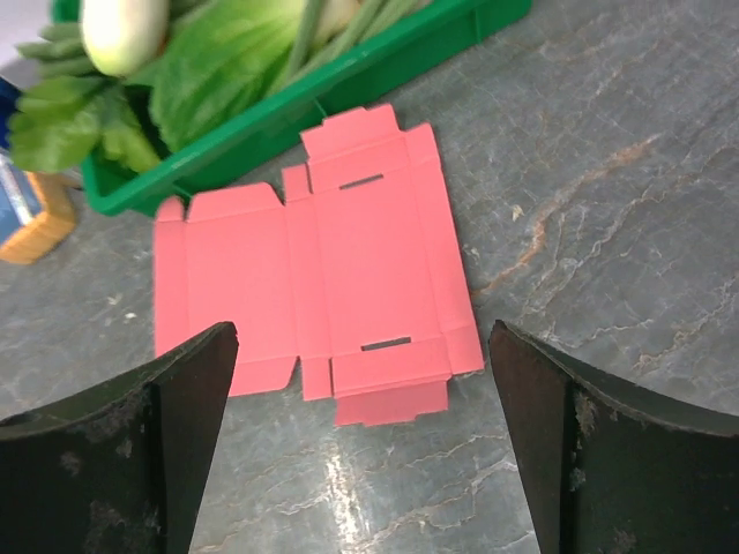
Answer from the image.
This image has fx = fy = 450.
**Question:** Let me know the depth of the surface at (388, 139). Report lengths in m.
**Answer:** 0.337 metres

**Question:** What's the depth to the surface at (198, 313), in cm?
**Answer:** 33.8 centimetres

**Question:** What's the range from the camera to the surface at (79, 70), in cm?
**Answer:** 35.2 centimetres

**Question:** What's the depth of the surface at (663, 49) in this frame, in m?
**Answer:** 0.299 metres

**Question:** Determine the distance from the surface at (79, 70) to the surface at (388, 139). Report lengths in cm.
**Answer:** 25.0 centimetres

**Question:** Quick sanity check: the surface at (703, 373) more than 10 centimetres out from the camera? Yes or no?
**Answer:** Yes

